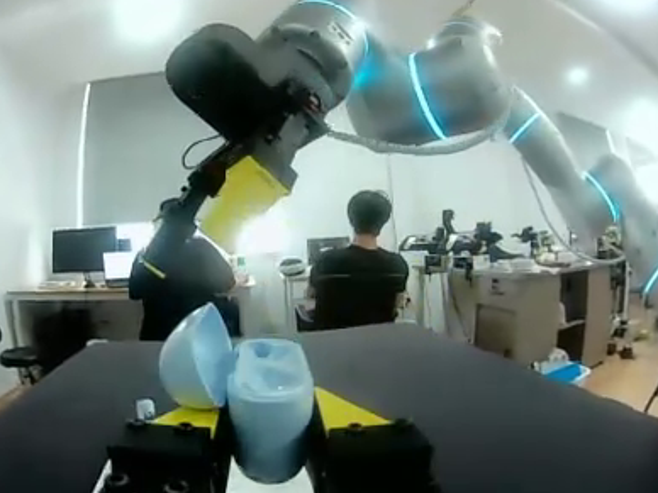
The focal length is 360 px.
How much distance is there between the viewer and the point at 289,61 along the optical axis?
23.7 centimetres

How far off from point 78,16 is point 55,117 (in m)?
1.111

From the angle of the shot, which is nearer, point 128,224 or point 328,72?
point 328,72

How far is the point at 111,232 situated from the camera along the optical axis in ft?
6.952

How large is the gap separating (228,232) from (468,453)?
256 mm

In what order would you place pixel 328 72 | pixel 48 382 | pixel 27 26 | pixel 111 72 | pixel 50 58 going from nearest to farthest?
1. pixel 328 72
2. pixel 48 382
3. pixel 27 26
4. pixel 50 58
5. pixel 111 72

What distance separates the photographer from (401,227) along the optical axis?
9.525 ft

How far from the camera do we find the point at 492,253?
6.528 feet

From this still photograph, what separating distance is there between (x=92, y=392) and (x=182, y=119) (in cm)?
264.1

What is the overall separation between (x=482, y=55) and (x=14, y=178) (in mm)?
2696

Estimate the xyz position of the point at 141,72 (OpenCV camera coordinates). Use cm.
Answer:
(-149.0, -148.5, 240.8)

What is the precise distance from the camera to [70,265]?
2009 millimetres

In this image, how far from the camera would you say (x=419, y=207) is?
9.629 ft

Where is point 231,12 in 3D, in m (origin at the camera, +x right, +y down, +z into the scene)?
(-0.568, -1.544, 1.909)

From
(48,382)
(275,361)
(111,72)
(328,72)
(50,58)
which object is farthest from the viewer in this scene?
(111,72)

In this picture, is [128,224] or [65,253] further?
[128,224]

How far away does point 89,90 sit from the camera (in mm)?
2337

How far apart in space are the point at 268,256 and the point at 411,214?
1.220 metres

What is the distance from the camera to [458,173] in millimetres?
3004

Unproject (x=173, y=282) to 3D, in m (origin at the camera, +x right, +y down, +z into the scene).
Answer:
(-0.716, 0.165, 1.539)

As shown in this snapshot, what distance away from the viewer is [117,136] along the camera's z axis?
2406 mm

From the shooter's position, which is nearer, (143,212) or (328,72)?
(328,72)

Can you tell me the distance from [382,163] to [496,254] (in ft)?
4.319
